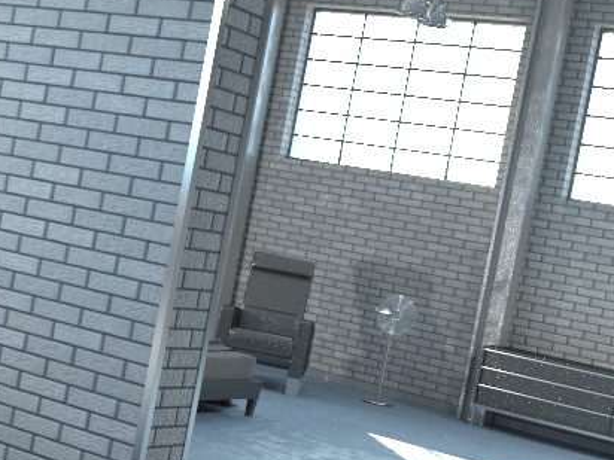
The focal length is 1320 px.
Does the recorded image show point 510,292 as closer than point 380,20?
Yes

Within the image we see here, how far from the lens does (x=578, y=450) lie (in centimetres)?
1098

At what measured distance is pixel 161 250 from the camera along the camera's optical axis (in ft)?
15.1

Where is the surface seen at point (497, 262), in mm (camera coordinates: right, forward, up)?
(1603, 11542, -283)

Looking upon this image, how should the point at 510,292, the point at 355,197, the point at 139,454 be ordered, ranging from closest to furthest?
the point at 139,454 < the point at 510,292 < the point at 355,197

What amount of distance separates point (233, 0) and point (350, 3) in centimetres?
818

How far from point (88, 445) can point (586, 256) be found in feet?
24.3

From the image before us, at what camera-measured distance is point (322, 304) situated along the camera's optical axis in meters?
12.5

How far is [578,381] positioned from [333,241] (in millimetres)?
2801

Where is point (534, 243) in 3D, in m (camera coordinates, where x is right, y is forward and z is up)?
(1.93, 11.63, -0.12)

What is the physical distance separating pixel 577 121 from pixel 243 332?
3.38m

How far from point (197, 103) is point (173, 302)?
2.30 ft

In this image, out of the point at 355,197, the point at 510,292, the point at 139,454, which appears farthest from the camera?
the point at 355,197

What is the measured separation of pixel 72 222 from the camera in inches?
190

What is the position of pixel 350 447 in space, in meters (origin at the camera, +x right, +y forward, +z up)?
(0.29, 8.80, -1.44)

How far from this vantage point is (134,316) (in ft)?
15.2

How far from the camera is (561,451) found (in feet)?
35.0

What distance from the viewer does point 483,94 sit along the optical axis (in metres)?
12.2

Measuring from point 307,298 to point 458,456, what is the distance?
260 centimetres

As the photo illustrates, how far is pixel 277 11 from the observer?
1280 cm

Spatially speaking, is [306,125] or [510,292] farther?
[306,125]

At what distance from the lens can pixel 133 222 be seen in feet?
15.4
